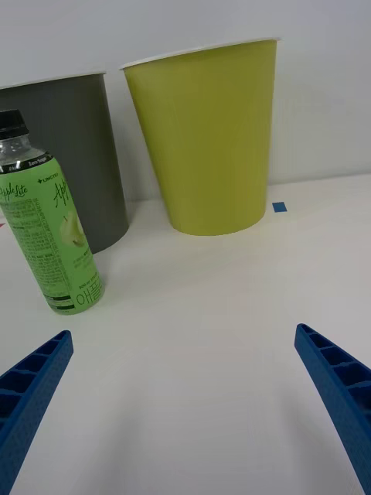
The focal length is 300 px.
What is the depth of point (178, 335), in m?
0.285
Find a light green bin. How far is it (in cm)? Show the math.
Location: (207, 135)
Edges: (198, 49), (228, 233)
Size in the image = sqrt((228 - 198)^2 + (233 - 49)^2) = 186 px
True size: about 22.8 cm
Depth = focal length * true size / size in the image = 300 * 22.8 / 186 = 36.8 cm
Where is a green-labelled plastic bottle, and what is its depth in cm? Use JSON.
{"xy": [52, 232], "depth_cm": 28.4}
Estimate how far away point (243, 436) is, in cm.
19.9
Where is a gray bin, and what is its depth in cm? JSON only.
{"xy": [89, 155], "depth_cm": 39.3}
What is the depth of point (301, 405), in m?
0.211
